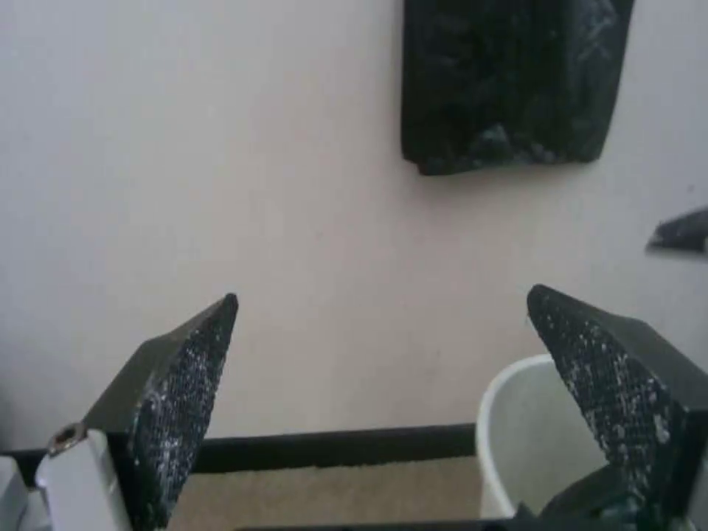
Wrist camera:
lens-to-point (135, 111) distance	44.8 cm
spatial distance point (200, 111) to point (135, 111)	8.1 cm
point (64, 88) camera depth	43.3 cm
depth of point (269, 234)	51.8 cm
depth reading for point (82, 139)	45.4 cm
estimated depth of point (480, 118)	46.2 cm
direct distance point (82, 139)–point (480, 118)	50.9 cm
